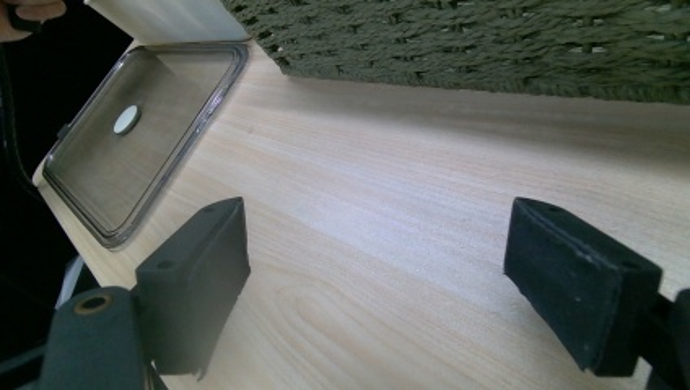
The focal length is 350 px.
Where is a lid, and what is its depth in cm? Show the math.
Pixel: (140, 122)
Opposite edges: (76, 213), (198, 44)
Size in pixels = √((198 - 76)² + (213 - 44)²) = 208 px
Actual size ≈ 20.4 cm
Depth = focal length · actual size / size in pixels = 350 · 20.4 / 208 = 34.3 cm
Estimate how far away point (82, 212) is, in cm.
32.3
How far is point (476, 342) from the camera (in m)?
0.121
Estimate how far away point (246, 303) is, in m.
0.182
